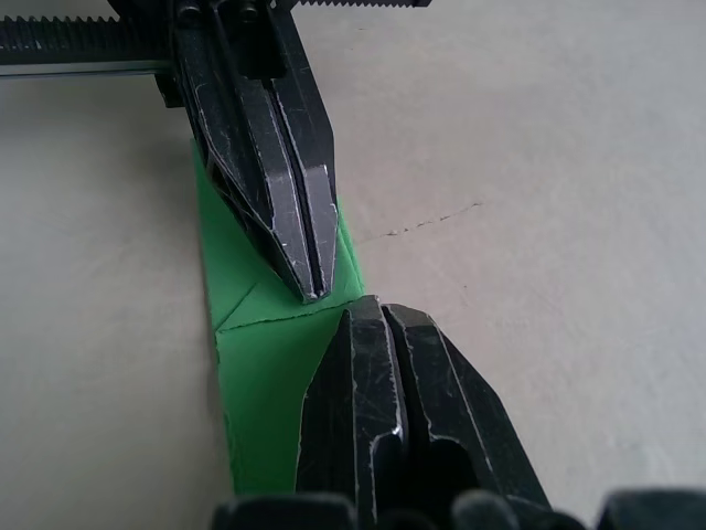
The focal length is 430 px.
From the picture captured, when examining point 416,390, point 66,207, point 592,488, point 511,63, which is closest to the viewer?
point 416,390

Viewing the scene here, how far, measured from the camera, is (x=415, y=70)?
0.17m

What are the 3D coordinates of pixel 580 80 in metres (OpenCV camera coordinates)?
(0.092, -0.073, 0.172)

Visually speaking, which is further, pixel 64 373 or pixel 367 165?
pixel 367 165

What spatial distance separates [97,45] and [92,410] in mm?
88

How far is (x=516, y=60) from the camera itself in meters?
0.18

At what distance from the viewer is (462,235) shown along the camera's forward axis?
129 mm

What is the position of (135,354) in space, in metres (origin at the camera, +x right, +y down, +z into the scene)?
(-0.053, 0.022, 0.104)

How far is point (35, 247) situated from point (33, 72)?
4.6cm

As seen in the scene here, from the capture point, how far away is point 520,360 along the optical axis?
0.11 m

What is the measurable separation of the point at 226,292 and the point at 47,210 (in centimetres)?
6.3

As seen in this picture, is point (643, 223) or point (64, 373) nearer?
point (64, 373)

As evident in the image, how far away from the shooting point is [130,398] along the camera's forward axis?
0.324ft

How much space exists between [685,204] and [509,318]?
8.0 cm

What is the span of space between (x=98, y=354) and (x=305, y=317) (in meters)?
0.05

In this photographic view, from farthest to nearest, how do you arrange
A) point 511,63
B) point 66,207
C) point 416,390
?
point 511,63 → point 66,207 → point 416,390

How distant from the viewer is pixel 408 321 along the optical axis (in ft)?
0.26

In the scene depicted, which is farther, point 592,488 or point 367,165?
point 367,165

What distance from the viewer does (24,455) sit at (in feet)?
0.31

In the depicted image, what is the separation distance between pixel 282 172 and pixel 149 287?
4.8 centimetres

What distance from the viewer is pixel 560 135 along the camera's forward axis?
155 millimetres

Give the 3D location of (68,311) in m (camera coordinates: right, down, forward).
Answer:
(-0.073, 0.013, 0.110)

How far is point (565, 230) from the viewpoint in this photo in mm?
133
